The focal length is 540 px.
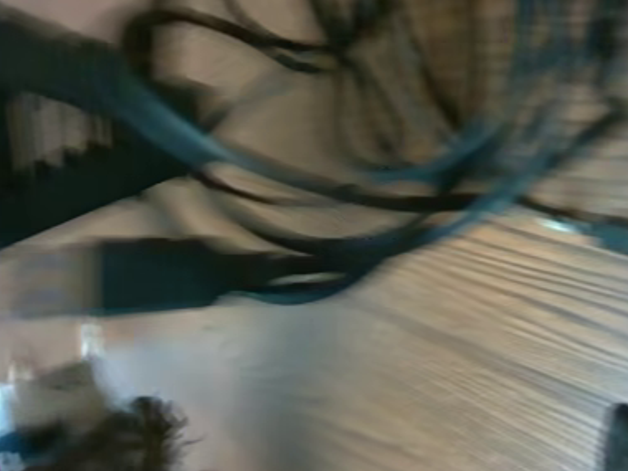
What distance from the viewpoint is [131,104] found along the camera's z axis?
105 mm

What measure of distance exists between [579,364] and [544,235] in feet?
0.193

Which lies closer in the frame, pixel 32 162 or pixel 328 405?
pixel 32 162

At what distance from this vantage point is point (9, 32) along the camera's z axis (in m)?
0.097

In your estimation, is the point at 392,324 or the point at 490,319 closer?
the point at 490,319

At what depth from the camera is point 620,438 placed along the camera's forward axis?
3.13 inches

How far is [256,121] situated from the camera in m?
0.393

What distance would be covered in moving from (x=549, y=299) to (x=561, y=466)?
0.272 ft

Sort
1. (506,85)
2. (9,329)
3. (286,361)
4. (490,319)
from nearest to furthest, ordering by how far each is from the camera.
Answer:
(506,85), (490,319), (286,361), (9,329)

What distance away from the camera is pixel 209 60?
0.431 m

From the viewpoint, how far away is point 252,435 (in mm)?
509

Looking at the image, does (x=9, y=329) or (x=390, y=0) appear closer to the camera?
(x=390, y=0)

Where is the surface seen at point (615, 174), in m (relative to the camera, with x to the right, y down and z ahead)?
(0.116, -0.024, 0.192)

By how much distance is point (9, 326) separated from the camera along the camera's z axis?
0.902 meters

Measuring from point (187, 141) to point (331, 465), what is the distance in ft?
1.167

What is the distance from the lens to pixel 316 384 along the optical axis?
0.401 m

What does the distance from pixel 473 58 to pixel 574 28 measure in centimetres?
4.9

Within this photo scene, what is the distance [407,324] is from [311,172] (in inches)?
4.59

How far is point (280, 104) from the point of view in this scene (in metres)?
0.365

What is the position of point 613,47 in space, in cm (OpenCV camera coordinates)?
(11.1, -7.0, 18.3)

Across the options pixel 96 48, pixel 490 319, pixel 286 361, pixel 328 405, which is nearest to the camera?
pixel 96 48

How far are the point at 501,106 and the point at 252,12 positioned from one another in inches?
8.26

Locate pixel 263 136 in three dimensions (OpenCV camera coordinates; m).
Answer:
(-0.034, -0.070, 0.389)
